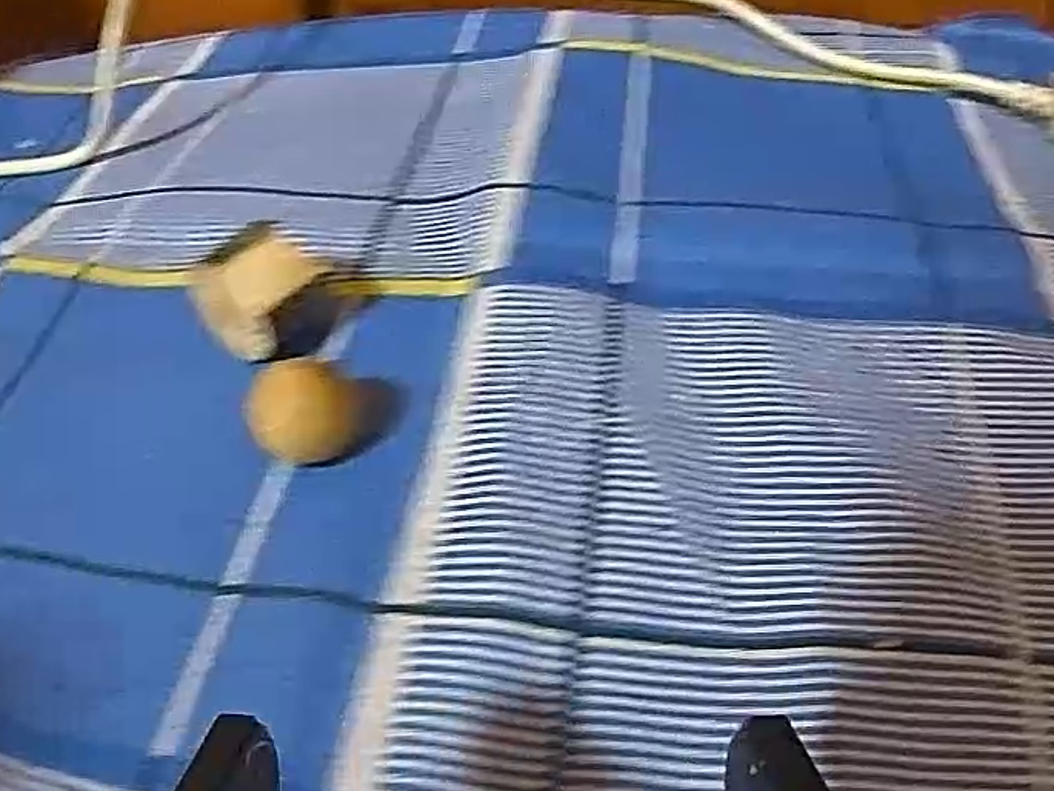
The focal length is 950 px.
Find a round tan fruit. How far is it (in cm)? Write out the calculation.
Position in the image: (302, 414)
Endpoints: (245, 411), (363, 411)
Size in the image = 363 - 245 = 118 px
Physical size: about 2.8 cm
Depth = focal length * physical size / size in the image = 950 * 2.8 / 118 = 22.5 cm
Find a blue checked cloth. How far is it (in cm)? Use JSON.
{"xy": [830, 483], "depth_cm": 20.7}
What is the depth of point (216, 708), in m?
0.179
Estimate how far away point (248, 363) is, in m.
0.250
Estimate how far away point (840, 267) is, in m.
0.260
